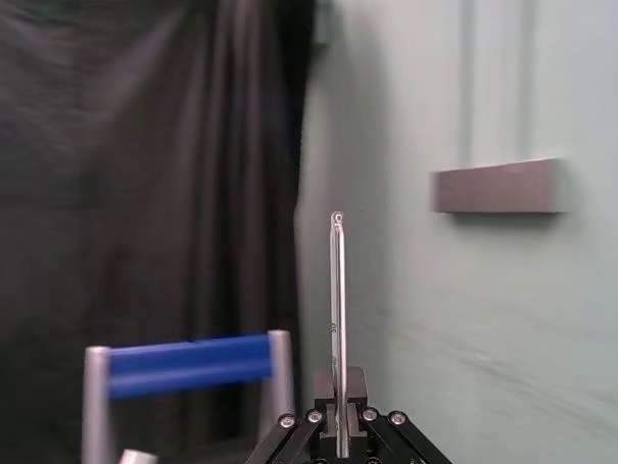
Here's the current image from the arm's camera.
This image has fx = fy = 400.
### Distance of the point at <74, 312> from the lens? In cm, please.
The point at <74, 312> sits 122.9 centimetres from the camera.

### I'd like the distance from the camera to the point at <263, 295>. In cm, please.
Relative to the camera, the point at <263, 295> sits at a depth of 100.5 centimetres.

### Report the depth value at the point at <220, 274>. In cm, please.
The point at <220, 274> sits 116.0 centimetres from the camera.

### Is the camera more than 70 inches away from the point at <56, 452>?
No.

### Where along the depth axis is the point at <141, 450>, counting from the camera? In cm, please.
The depth of the point at <141, 450> is 118.9 centimetres.

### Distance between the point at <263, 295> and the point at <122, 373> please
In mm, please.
In the real scene, the point at <263, 295> and the point at <122, 373> are separated by 442 millimetres, point to point.

